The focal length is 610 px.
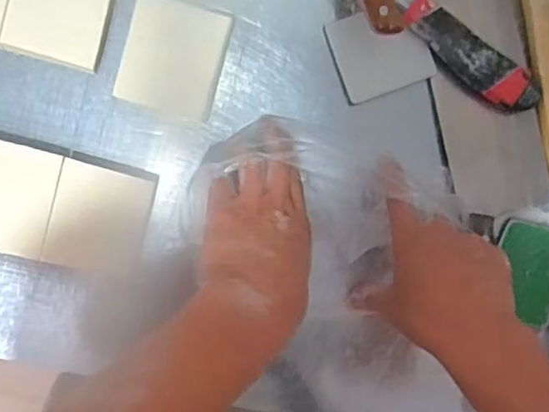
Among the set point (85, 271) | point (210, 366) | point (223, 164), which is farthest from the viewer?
point (85, 271)

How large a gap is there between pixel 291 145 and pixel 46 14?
0.745ft

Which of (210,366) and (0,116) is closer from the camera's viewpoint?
(210,366)

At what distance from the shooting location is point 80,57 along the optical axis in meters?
0.505

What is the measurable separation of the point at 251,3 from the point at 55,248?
27.1cm

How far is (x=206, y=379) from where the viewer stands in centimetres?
35.1

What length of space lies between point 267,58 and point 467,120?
7.59 inches

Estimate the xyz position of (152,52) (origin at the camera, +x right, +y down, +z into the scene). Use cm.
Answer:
(-10.4, -13.0, 52.0)

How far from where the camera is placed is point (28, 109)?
51.9cm

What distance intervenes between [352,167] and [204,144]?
0.442ft

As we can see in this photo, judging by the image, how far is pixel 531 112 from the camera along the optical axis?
0.563 metres

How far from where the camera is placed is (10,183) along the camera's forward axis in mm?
504

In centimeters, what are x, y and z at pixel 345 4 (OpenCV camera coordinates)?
(6.3, -17.9, 54.3)

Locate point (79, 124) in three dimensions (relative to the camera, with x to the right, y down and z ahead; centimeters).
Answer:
(-16.8, -7.0, 52.5)

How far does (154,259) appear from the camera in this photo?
0.539 m

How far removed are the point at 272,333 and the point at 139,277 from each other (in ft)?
0.605

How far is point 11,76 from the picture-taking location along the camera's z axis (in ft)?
1.689

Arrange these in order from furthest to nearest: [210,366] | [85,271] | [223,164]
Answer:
[85,271]
[223,164]
[210,366]

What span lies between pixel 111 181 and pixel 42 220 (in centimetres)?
6.7

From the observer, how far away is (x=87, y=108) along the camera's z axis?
52.4cm

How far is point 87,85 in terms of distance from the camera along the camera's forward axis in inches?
20.58

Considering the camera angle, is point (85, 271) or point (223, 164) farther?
point (85, 271)

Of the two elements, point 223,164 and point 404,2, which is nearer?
point 223,164
